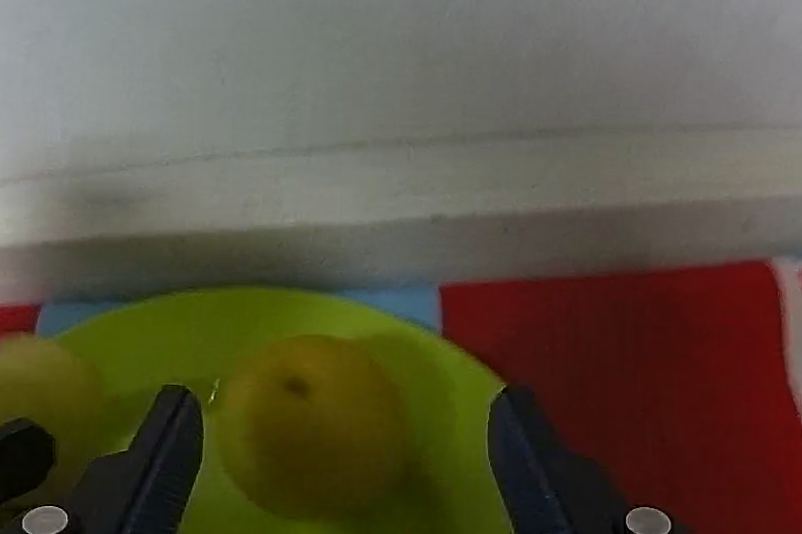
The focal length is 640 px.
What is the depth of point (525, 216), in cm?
20.7
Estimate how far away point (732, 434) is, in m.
0.170
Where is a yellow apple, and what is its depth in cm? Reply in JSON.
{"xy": [310, 417], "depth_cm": 15.6}
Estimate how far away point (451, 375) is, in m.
0.188
